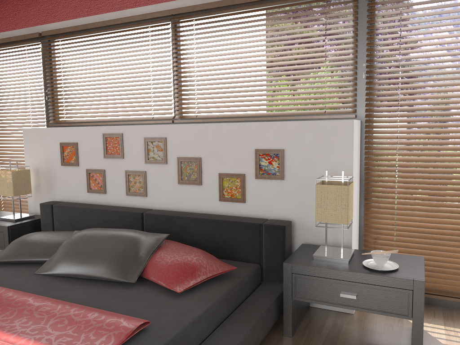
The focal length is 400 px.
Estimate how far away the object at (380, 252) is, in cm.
207.7
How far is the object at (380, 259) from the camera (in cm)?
209.4
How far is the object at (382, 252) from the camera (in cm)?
209.3
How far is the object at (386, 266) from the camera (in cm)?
209.7
